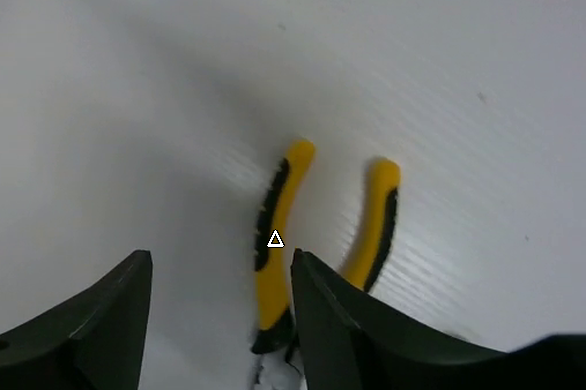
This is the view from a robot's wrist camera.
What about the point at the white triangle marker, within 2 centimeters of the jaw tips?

no

